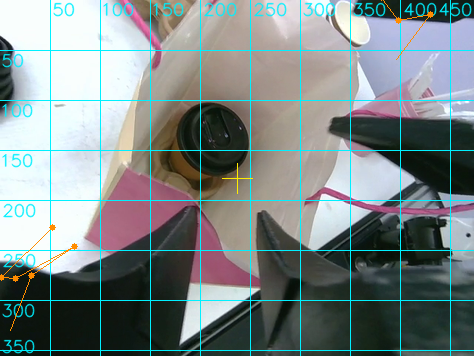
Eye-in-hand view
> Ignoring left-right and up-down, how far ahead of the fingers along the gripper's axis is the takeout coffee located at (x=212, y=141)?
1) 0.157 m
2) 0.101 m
1)
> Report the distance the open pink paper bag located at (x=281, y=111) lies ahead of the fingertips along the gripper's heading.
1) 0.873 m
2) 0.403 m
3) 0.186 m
3)
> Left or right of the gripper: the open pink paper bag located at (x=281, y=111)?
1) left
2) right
2)
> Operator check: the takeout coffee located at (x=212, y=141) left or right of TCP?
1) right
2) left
2)
